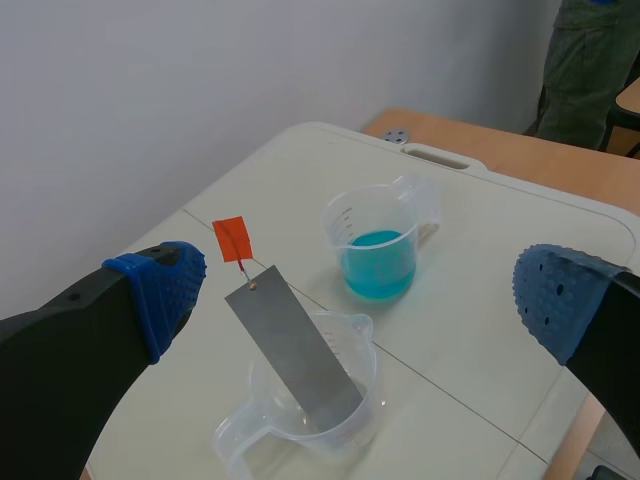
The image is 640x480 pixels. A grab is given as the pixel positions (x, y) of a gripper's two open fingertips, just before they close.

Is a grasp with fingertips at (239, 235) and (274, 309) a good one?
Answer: Yes

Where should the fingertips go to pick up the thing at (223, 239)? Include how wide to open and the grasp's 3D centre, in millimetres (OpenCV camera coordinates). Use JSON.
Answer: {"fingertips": [[218, 280], [288, 258]], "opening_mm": 36, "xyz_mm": [-33, 10, 186]}

